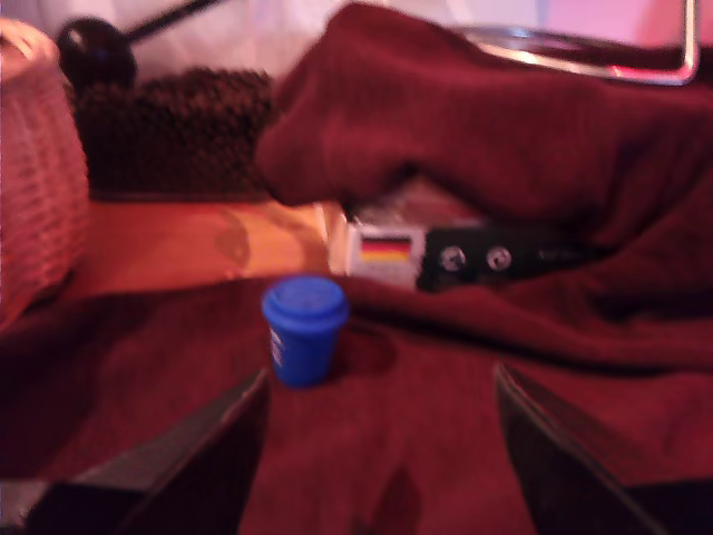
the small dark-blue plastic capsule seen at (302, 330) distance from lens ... 195 millimetres.
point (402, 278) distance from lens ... 267 millimetres.
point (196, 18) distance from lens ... 372 millimetres.
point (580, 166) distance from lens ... 231 millimetres.
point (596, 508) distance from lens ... 79 millimetres.
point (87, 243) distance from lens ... 307 millimetres.
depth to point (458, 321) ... 242 millimetres.
